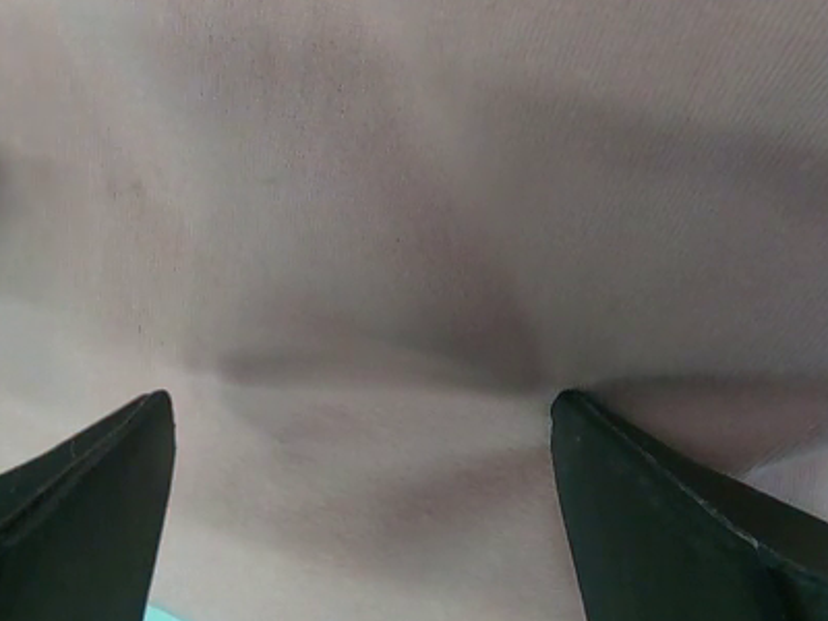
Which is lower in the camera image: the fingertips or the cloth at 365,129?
the fingertips
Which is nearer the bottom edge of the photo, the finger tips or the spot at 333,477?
the spot at 333,477
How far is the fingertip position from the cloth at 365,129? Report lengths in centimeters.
5.6
